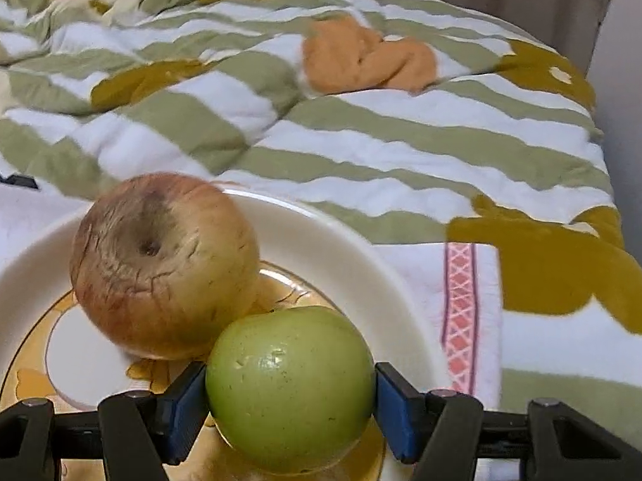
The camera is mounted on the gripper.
To grasp the green apple at x=289, y=377, the gripper must open about 1.8 inches.
The distance between the lens and the green-striped quilt at x=78, y=77 is 26.2 inches.
The camera is separated from the green apple at x=289, y=377 by 4.6 inches.
